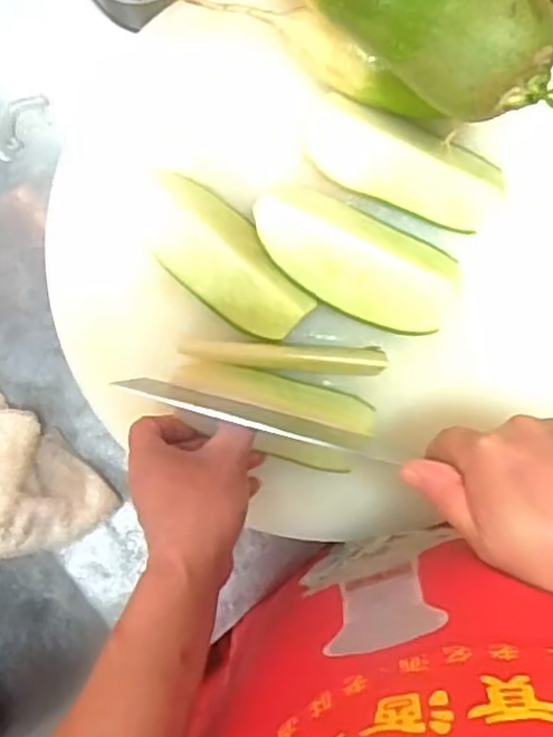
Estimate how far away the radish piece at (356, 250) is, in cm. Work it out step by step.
Endpoints: (252, 211), (453, 309)
Actual size ≈ 15.3 cm
Apparent size = sqrt((453 - 252)^2 + (309 - 211)^2) = 224 px
Focal length ≈ 720 px
Distance from the camera = focal length * actual size / apparent size = 720 * 15.3 / 224 = 49.2 cm
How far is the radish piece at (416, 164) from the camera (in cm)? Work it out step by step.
Endpoints: (303, 125), (499, 206)
Actual size ≈ 14.6 cm
Apparent size = sqrt((499 - 303)^2 + (206 - 125)^2) = 212 px
Distance from the camera = focal length * actual size / apparent size = 720 * 14.6 / 212 = 49.6 cm
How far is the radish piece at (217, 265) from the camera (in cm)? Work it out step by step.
Endpoints: (140, 179), (292, 331)
Actual size ≈ 15.0 cm
Apparent size = sqrt((292 - 140)^2 + (331 - 179)^2) = 215 px
Distance from the camera = focal length * actual size / apparent size = 720 * 15.0 / 215 = 50.2 cm
